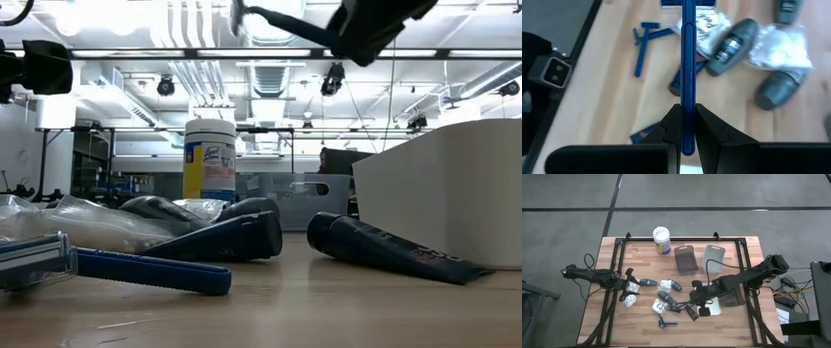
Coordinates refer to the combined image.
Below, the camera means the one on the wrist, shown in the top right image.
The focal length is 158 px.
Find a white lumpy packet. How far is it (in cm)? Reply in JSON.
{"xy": [782, 50], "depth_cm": 24.7}
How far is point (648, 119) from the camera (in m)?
0.260
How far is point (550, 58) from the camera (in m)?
0.247
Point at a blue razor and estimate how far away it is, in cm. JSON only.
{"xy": [687, 72], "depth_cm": 9.9}
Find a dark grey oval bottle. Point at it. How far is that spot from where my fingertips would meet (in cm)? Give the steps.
Where the fingertips would meet: pixel (691, 113), depth ≈ 10.9 cm
Dark grey oval bottle: pixel (730, 46), depth ≈ 25.6 cm
Ahead = object depth − fingertip depth = 25.6 − 10.9 = 14.7 cm
Right of the fingertips ≈ 7.9 cm
Down from the fingertips ≈ -8.4 cm
Straight-line distance = √(ahead² + right² + down²) = √(14.7² + 7.9² + (-8.4)²) = 18.7 cm
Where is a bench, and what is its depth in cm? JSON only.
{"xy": [599, 97], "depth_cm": 27.6}
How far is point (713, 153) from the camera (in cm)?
6.7
